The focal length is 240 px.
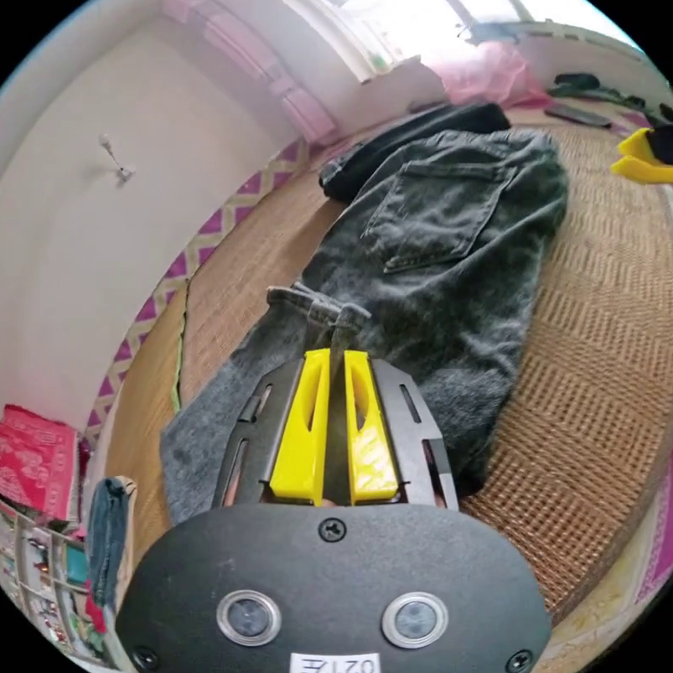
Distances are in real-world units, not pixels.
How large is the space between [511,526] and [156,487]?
33.88 inches

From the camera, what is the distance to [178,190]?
1.638m

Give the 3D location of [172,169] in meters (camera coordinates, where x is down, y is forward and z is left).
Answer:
(-1.519, 1.510, 1.465)

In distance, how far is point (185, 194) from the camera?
1.696 metres

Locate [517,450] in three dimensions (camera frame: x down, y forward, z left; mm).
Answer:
(121, 193, -199)

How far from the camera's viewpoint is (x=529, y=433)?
195 millimetres

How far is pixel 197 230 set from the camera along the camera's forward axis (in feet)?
6.265

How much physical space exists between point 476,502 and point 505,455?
0.200 feet

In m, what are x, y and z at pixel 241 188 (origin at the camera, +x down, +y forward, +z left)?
(-1.465, 1.969, 0.924)

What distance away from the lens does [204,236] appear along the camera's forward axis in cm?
197.5

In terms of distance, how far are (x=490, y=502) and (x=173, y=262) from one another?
257.8 cm

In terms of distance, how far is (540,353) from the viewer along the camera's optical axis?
0.751ft

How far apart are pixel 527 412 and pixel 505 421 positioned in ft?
0.093

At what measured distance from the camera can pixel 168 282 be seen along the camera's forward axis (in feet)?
6.305

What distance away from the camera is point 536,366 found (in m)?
0.226

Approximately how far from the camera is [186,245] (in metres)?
1.904
